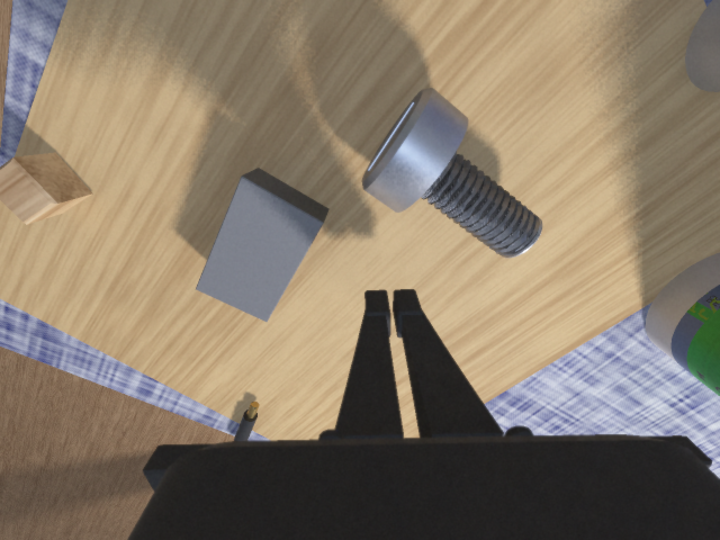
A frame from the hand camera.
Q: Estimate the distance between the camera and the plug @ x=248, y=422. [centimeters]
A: 18.5
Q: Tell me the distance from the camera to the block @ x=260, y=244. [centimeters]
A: 11.8
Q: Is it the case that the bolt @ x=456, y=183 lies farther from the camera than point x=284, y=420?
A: no
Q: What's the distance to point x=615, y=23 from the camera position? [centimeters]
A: 10.0
